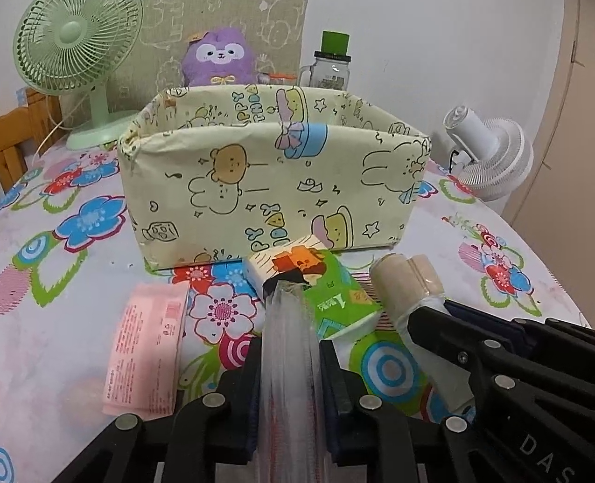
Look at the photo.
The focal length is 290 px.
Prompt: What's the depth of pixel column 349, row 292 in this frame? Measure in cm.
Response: 15.6

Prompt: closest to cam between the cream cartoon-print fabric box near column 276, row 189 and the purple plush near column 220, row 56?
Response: cream cartoon-print fabric box

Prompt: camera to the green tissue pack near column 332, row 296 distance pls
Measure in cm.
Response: 15.2

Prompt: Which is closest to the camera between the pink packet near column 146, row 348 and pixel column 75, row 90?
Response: pink packet near column 146, row 348

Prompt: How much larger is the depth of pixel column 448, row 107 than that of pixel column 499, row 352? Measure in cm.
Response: 67.1

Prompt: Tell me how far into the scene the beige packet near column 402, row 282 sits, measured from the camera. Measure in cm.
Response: 14.0

